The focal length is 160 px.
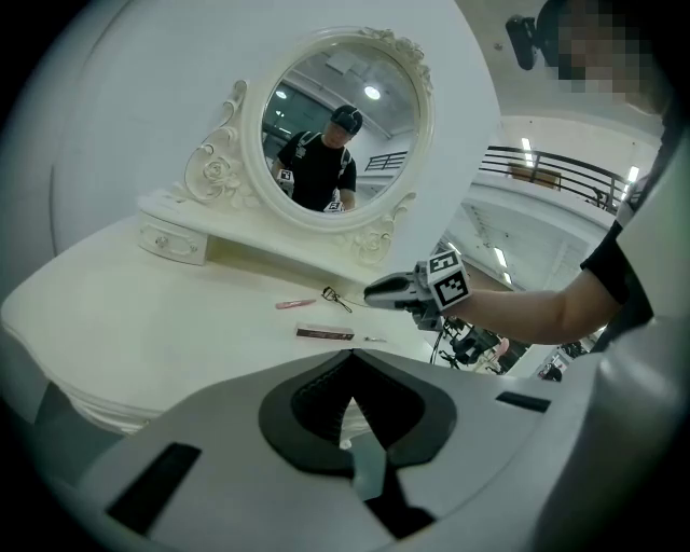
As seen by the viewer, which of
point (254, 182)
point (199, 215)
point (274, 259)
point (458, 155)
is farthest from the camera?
point (458, 155)

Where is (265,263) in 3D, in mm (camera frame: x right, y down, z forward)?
(-231, -28, 442)

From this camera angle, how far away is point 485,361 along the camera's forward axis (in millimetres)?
2490

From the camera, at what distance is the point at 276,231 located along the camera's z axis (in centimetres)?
42.9

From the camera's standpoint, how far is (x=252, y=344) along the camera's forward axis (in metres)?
0.218

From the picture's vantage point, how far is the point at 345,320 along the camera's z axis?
408 millimetres

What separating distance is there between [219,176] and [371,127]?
21.109 ft

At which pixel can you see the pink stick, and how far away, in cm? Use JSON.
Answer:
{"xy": [293, 304], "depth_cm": 35.6}

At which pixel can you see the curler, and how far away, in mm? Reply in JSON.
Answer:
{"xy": [335, 299], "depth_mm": 471}

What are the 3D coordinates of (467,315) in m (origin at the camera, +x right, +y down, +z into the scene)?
(0.235, 0.082, 0.267)

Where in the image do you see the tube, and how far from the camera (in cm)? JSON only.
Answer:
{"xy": [325, 333], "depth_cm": 31.0}

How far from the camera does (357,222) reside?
0.503 meters

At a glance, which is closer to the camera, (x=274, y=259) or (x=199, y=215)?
(x=199, y=215)

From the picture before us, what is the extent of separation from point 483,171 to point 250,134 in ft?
12.211

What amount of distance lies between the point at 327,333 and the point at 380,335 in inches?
6.92

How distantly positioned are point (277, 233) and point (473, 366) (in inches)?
139.98

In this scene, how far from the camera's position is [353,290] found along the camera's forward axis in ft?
1.636

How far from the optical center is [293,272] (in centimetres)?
48.9

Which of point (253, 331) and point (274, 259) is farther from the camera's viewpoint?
point (274, 259)

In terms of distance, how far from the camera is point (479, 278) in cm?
399.5
